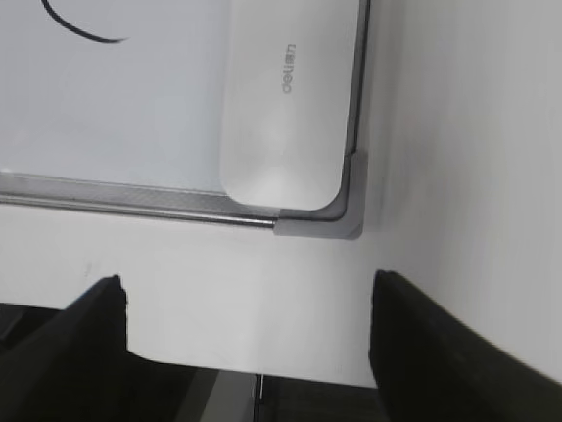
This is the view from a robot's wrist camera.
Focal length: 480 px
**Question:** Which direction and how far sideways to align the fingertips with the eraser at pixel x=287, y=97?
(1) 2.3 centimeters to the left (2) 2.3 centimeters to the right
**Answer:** 2

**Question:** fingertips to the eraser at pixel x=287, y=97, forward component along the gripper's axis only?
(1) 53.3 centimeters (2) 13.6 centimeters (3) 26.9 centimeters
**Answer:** 2

